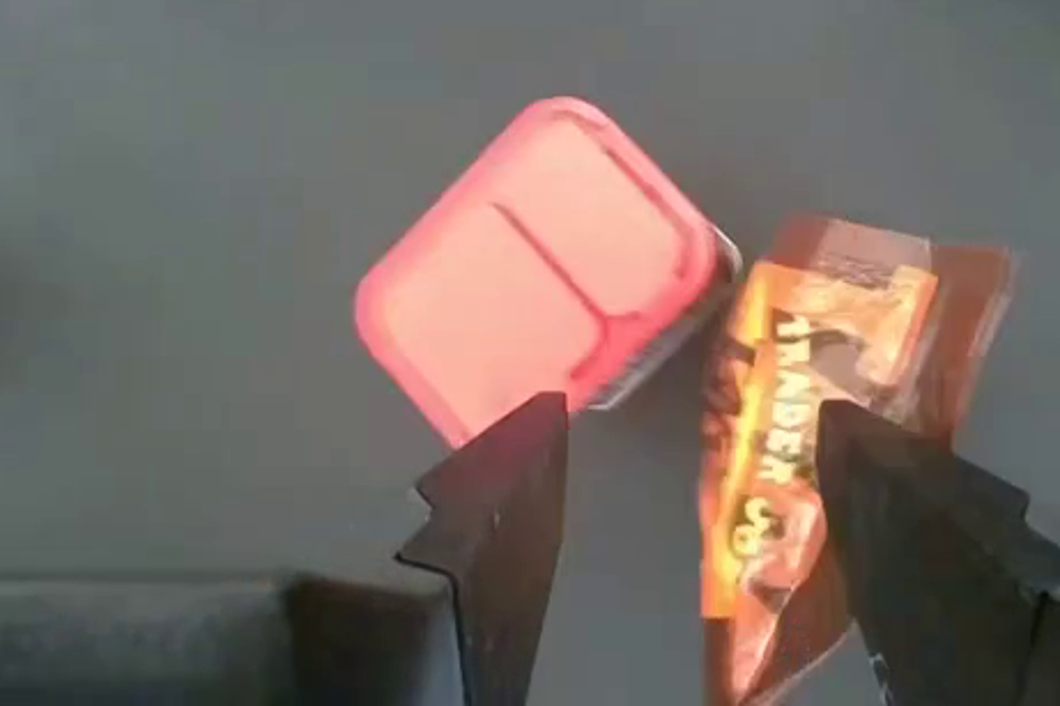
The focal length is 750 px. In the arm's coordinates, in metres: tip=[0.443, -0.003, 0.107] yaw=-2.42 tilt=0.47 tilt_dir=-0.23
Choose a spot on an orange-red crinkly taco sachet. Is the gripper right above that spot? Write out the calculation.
Orange-red crinkly taco sachet: pixel (803, 442)
Going straight down, the gripper lands at: (719, 407)
Gap right in the image: about 0.014 m
Gap up in the image: about -0.004 m
Image right, in the arm's axes = (cos(yaw), sin(yaw)) = (cos(-2.42), sin(-2.42)) = (-0.751, -0.661)
Image up, in the arm's axes = (-sin(yaw), cos(yaw)) = (0.661, -0.751)
Move = gap right * image right + gap up * image up = 0.014 * (-0.751, -0.661) + (-0.004) * (0.661, -0.751) = (-0.013, -0.006) m
Target = tip + move = (0.443, -0.003) + (-0.013, -0.006) = (0.430, -0.009) m
Length of the move = sqrt((-0.013)^2 + (-0.006)^2) = 0.014 m
Lined up (within 0.02 m)? 0.014 < 0.02, so yes
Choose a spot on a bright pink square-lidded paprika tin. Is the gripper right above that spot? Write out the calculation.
Bright pink square-lidded paprika tin: pixel (539, 270)
Going straight down, the gripper lands at: (719, 407)
Gap right in the image: about -0.036 m
Gap up in the image: about 0.024 m
Image right, in the arm's axes = (cos(yaw), sin(yaw)) = (cos(-2.42), sin(-2.42)) = (-0.751, -0.661)
Image up, in the arm's axes = (-sin(yaw), cos(yaw)) = (0.661, -0.751)
Move = gap right * image right + gap up * image up = -0.036 * (-0.751, -0.661) + 0.024 * (0.661, -0.751) = (0.043, 0.006) m
Target = tip + move = (0.443, -0.003) + (0.043, 0.006) = (0.486, 0.003) m
Length of the move = sqrt(0.043^2 + 0.006^2) = 0.043 m
Lined up (within 0.02 m)? 0.043 >= 0.02, so no
